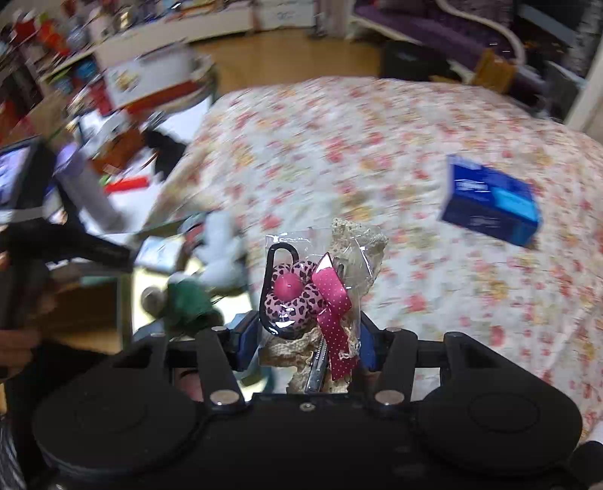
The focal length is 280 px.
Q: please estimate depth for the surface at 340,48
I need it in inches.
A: approx. 69.9 inches
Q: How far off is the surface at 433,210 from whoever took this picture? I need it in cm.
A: approx. 37.3 centimetres
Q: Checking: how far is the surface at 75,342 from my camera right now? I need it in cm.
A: approx. 57.5 centimetres
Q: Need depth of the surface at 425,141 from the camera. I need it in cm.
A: approx. 44.8 centimetres
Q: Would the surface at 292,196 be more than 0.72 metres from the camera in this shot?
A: no
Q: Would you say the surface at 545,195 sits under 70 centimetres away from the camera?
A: yes
